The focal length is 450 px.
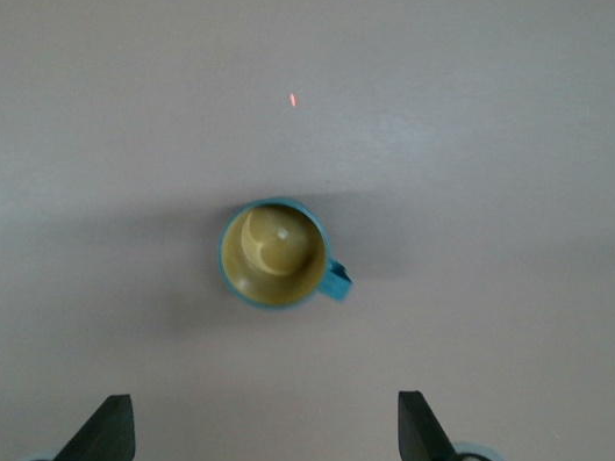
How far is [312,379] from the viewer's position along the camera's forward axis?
434 mm

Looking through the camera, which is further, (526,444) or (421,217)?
(526,444)

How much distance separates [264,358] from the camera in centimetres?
43.1

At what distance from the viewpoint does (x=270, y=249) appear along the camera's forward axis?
0.416m

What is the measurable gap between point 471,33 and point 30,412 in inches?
21.75

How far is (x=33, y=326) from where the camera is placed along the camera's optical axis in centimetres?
42.7

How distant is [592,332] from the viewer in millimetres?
429

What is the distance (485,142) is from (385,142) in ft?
0.293

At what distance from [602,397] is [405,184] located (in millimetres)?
286

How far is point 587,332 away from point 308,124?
0.328m

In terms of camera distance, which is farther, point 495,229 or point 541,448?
point 541,448

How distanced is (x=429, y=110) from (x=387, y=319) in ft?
0.641

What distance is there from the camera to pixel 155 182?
410mm

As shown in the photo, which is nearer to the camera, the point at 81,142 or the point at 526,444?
the point at 81,142

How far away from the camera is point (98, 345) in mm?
430

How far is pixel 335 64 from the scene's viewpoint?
39.8 cm

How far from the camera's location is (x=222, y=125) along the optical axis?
0.404m

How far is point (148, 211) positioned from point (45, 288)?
12.7 cm

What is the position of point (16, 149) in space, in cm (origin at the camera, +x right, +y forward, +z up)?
(-26.8, 40.6, 7.5)

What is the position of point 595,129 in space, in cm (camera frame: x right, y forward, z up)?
(25.6, 40.5, 9.0)

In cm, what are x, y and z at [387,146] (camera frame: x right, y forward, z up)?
(7.2, 40.7, 7.5)
